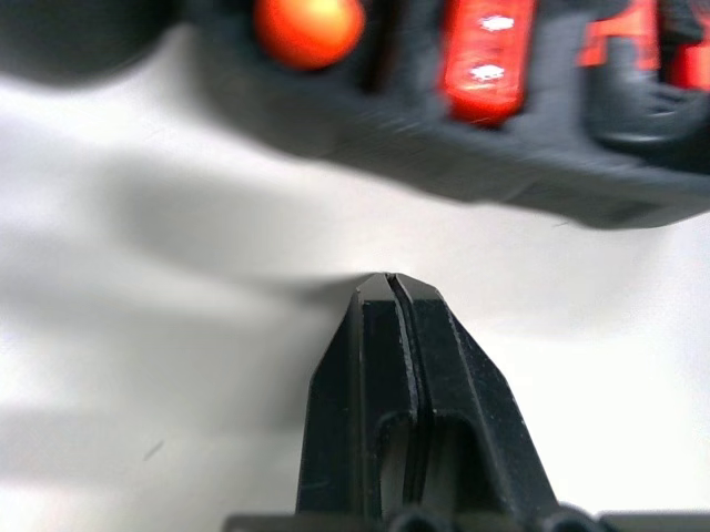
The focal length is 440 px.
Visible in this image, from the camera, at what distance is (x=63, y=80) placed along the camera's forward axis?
8.8cm

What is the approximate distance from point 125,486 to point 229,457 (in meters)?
0.02

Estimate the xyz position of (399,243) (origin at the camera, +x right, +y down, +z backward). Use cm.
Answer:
(1.1, -0.6, -10.3)

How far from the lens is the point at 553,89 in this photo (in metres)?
0.09

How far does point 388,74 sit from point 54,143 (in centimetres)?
6.9

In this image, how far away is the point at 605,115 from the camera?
0.307 ft

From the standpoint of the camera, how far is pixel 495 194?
10.2 cm

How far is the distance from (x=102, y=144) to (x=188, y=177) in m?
0.02

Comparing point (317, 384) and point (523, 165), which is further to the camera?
point (523, 165)

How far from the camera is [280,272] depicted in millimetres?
97

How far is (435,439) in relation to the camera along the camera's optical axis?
0.06 metres

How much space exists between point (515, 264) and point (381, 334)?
0.05m

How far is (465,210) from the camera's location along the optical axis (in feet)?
0.35

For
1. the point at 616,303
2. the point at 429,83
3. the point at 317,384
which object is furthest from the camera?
the point at 616,303

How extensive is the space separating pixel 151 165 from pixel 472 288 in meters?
0.08

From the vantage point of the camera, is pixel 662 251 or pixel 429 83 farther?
pixel 662 251

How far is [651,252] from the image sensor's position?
11.5 centimetres

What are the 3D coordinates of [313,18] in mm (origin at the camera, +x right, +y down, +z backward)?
(-7, -46, -80)

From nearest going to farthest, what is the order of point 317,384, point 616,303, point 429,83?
point 317,384
point 429,83
point 616,303

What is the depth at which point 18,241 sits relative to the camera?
0.290ft

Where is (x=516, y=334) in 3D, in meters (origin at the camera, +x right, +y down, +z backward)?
(0.040, 0.016, -0.108)

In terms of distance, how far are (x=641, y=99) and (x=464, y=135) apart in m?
0.04

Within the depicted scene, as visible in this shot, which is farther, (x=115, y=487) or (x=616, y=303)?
(x=616, y=303)
